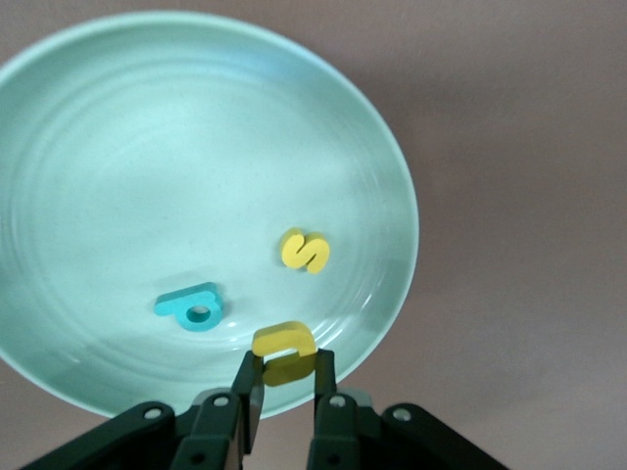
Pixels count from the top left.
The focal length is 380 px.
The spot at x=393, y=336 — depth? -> 0.236 m
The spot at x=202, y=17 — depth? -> 0.127 m
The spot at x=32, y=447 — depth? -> 0.224 m
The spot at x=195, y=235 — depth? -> 0.184 m
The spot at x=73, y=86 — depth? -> 0.144 m
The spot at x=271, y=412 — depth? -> 0.209 m
